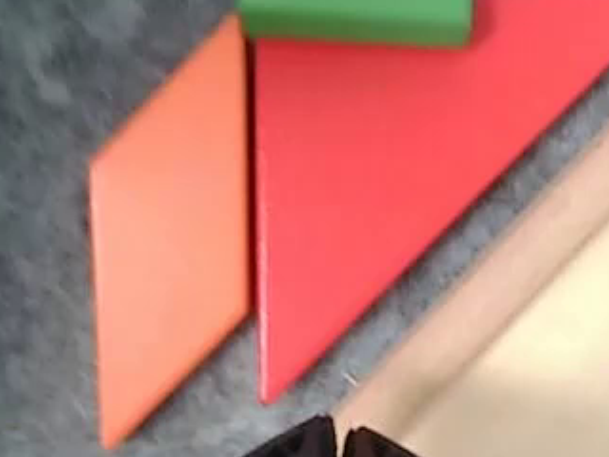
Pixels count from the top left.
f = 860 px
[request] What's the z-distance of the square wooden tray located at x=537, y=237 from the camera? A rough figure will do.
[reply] 15 centimeters
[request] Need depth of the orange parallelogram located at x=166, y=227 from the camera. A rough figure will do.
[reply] 14 centimeters
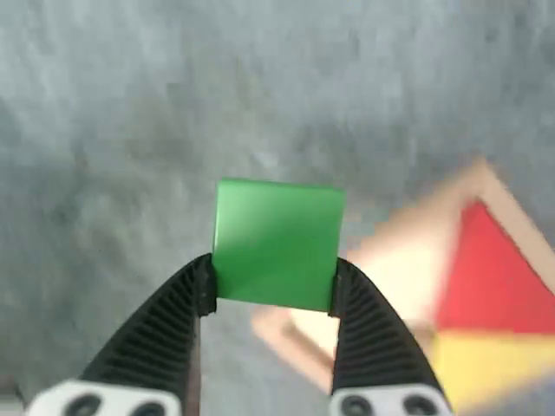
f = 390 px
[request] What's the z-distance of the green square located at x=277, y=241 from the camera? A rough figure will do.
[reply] 12 centimeters
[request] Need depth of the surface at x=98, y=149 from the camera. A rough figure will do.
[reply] 15 centimeters
